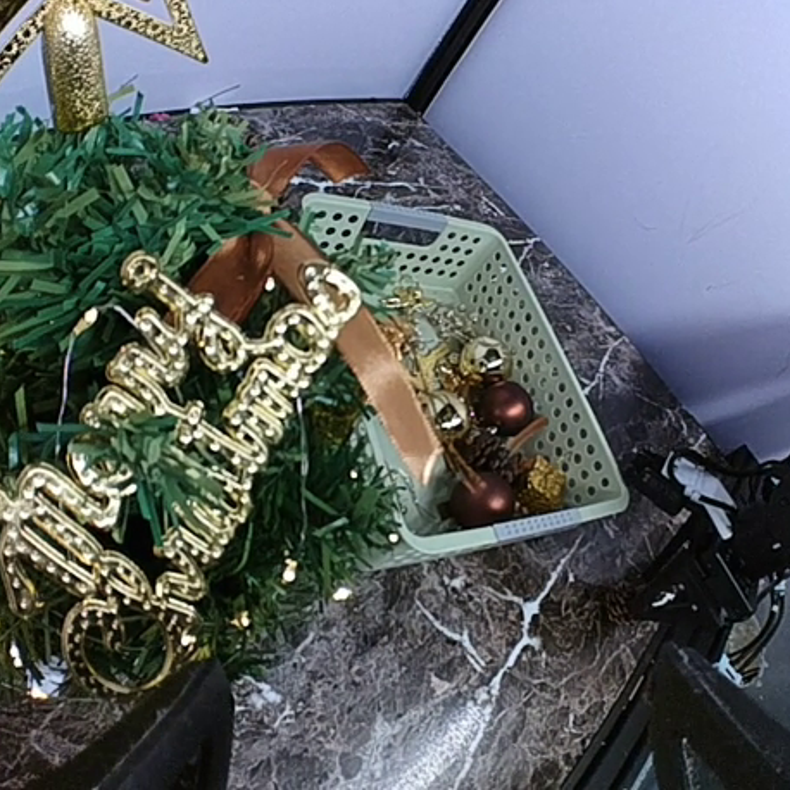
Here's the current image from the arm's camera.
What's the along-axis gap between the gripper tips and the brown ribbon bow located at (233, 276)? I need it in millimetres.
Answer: 50 millimetres
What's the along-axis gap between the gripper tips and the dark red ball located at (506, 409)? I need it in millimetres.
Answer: 370 millimetres
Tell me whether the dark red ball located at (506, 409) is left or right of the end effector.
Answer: right
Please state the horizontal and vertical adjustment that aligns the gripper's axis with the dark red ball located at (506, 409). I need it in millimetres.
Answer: right 59 millimetres, down 133 millimetres
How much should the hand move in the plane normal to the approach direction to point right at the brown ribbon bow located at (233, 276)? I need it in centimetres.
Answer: left 4.2 centimetres, up 5.9 centimetres
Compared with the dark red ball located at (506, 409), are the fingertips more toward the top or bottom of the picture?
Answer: bottom
